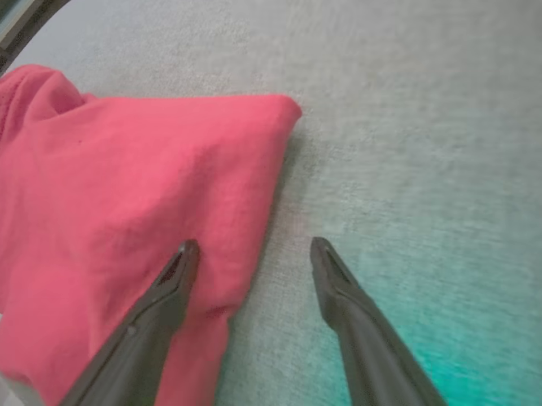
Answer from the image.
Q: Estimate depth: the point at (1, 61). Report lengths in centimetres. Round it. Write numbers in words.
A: One hundred fifty-nine centimetres.
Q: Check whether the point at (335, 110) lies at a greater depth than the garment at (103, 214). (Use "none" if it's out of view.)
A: Yes.
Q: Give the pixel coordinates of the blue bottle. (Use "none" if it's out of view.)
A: none
